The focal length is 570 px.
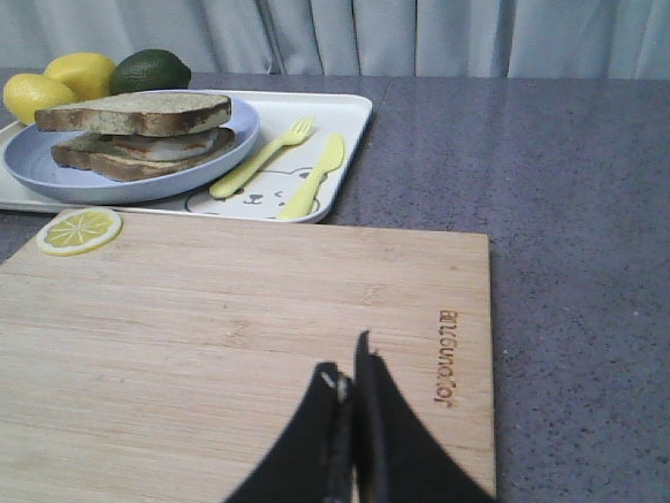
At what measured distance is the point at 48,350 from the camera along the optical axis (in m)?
0.324

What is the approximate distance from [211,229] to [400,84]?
368 millimetres

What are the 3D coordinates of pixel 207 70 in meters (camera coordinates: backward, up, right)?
(-0.765, 0.243, -0.171)

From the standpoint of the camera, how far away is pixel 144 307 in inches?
13.73

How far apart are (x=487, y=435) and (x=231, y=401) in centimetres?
12.5

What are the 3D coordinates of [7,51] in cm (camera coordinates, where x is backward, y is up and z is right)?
(-82.2, 28.7, -46.9)

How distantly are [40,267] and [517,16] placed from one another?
1.805ft

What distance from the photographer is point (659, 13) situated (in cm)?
60.8

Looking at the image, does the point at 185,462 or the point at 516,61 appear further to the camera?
the point at 516,61

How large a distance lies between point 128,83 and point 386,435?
607 mm

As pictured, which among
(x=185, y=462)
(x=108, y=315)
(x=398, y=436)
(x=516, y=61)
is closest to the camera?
(x=398, y=436)

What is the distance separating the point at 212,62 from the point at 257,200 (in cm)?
36.9

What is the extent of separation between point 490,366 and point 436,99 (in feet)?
1.368

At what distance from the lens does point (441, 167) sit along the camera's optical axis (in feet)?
1.676

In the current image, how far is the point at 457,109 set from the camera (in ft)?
2.013

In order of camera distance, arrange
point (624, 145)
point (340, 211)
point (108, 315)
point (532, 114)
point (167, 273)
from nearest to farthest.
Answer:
1. point (108, 315)
2. point (167, 273)
3. point (340, 211)
4. point (624, 145)
5. point (532, 114)

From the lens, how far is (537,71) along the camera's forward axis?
672 mm

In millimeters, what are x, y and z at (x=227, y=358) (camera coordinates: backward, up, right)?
(-311, -58, -59)

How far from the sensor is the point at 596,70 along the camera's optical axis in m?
0.661

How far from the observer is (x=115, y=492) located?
251mm

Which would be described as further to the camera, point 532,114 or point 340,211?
point 532,114

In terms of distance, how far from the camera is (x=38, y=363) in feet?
1.040
